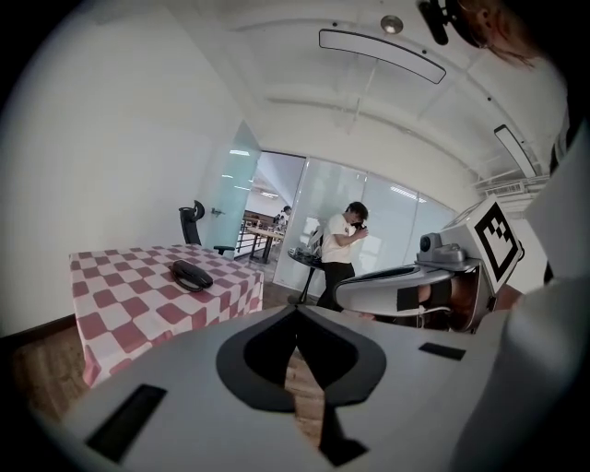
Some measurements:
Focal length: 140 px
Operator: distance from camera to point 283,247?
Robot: around 245.9 cm
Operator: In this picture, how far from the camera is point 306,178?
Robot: around 233.5 cm
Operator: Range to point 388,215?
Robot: around 218.3 cm
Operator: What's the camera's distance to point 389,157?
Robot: around 207.2 cm
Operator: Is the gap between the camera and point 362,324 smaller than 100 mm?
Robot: yes
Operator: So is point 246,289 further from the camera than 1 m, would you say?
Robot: no
